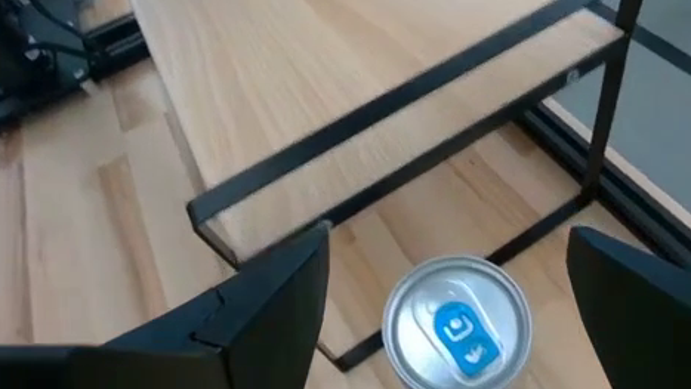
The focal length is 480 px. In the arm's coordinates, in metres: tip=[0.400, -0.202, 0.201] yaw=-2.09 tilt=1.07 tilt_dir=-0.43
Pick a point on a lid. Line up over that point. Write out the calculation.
Lid: pixel (459, 327)
Where the gripper would land: (471, 350)
Error right in the picture ≈ -0.003 m
Error up in the picture ≈ 0.007 m
Picture right, in the arm's axes = (cos(yaw), sin(yaw)) = (cos(-2.09), sin(-2.09)) = (-0.496, -0.868)
Picture up, in the arm's axes = (-sin(yaw), cos(yaw)) = (0.868, -0.496)
Move = error right * picture right + error up * picture up = -0.003 * (-0.496, -0.868) + 0.007 * (0.868, -0.496) = (0.008, -0.001) m
New position = tip + move = (0.400, -0.202) + (0.008, -0.001) = (0.408, -0.203) m
Length of the move = sqrt(0.008^2 + (-0.001)^2) = 0.008 m
Lined up before the move (within 0.02 m)? 0.008 < 0.02, so yes
